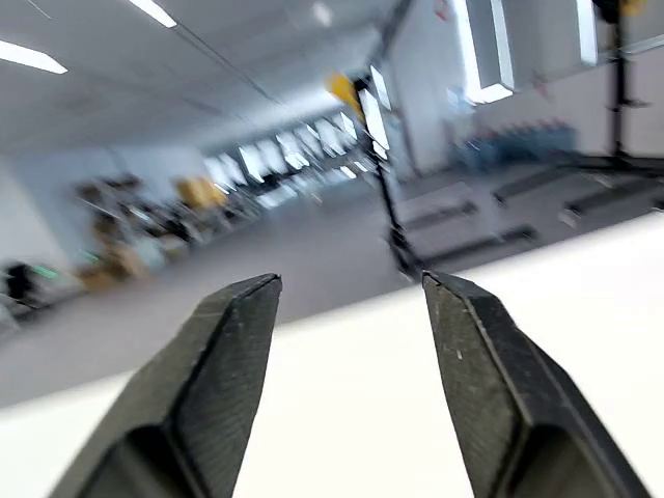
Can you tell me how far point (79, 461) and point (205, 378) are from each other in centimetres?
2.0

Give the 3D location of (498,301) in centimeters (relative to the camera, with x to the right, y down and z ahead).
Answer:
(3.5, 0.8, 7.1)

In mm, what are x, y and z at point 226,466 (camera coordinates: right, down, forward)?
(-24, 41, 64)

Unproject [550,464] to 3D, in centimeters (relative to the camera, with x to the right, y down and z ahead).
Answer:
(3.4, 3.3, 5.2)

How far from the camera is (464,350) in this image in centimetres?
6.9

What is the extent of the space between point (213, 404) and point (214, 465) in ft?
0.038

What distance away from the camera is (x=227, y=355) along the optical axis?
0.213ft

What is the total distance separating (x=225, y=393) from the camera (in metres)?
0.064

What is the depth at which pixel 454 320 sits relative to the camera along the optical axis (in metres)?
0.073

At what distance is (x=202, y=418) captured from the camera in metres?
0.056

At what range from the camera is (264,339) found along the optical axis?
0.280ft

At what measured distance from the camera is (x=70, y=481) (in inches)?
1.71

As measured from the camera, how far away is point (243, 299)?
74 mm

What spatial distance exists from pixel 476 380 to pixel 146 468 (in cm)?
6.0

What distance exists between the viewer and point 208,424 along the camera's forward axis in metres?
0.057

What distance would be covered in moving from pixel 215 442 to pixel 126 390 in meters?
0.018
